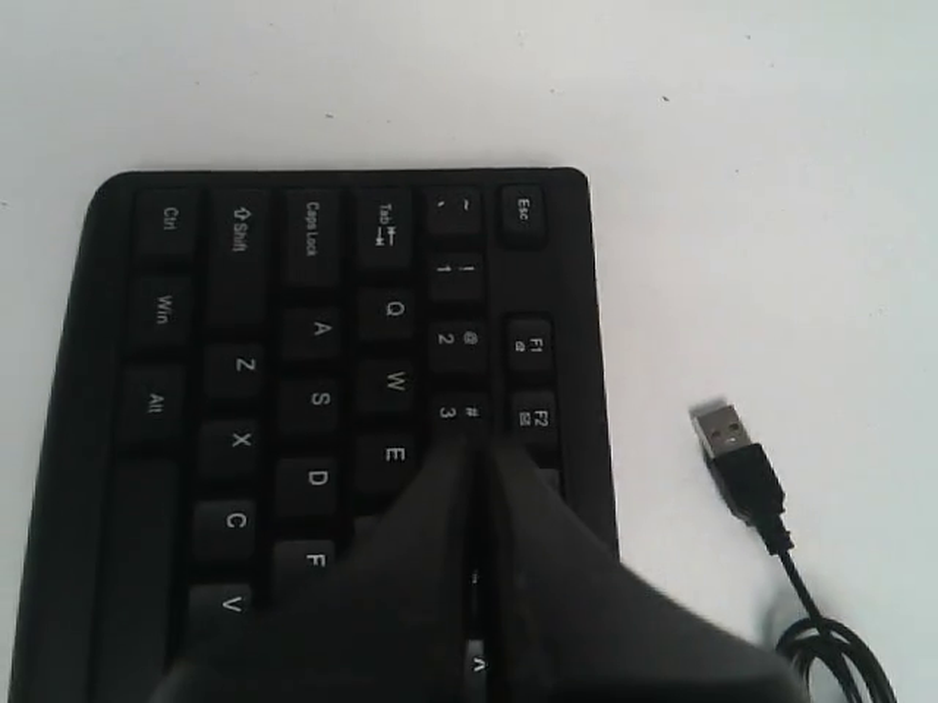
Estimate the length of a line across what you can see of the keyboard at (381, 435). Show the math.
Physical span ≈ 14.2 cm
Opposite edges: (46, 438), (607, 433)
Span in pixels = √((607 - 46)² + (438 - 433)²) = 561 px
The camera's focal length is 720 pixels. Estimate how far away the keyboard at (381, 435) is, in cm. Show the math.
Distance = focal length · physical span / span in pixels = 720 · 14.2 / 561 = 18.2 cm
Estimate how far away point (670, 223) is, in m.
0.23
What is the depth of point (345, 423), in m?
0.18
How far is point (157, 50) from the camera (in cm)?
23.2
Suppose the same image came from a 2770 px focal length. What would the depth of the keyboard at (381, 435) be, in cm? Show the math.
Distance = focal length · physical span / span in pixels = 2770 · 14.2 / 561 = 70.1 cm
